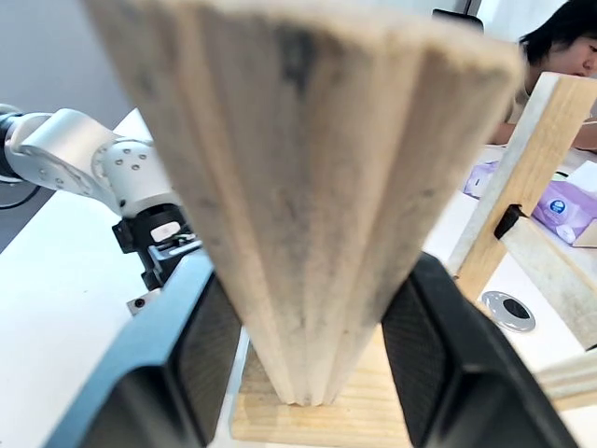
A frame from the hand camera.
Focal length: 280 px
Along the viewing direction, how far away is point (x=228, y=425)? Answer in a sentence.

From where the picture was taken, point (x=228, y=425) is about 7.8 in away.

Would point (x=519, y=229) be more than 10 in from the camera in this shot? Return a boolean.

False

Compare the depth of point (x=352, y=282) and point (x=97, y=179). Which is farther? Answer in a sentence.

Of point (x=352, y=282) and point (x=97, y=179), the more distant from the viewpoint is point (x=97, y=179).

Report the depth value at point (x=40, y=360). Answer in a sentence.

From the lens, point (x=40, y=360) is about 8.7 in away.

